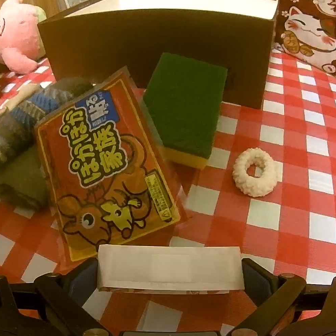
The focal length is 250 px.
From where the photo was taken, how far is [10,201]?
8.83 inches

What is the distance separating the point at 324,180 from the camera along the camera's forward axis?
0.219 metres

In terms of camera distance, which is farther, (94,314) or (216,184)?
(216,184)

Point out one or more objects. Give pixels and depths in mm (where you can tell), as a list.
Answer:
- white fuzzy ring [255, 171]
- green sponge [187, 105]: 222 mm
- red-and-white checked cloth [322, 177]: 223 mm
- orange packet [109, 163]: 200 mm
- brown box [156, 44]: 288 mm

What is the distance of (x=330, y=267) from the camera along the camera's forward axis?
159 mm

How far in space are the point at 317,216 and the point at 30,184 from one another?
26.2 cm

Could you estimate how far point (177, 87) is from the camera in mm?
230

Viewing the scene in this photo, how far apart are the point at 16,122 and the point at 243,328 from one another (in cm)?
27.2

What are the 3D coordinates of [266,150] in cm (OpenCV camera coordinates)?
(10.3, -2.0, 25.3)

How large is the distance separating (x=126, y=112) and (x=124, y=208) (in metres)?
0.080

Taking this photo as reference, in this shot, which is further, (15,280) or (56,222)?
(56,222)

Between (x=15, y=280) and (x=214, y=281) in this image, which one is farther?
(x=15, y=280)

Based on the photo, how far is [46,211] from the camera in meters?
0.219

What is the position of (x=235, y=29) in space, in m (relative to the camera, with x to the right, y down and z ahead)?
(0.071, -0.150, 0.235)

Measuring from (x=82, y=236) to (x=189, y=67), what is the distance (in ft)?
0.615

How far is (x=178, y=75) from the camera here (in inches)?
9.32

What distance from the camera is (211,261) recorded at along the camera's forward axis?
0.124 m

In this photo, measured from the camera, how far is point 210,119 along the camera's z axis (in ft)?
0.714
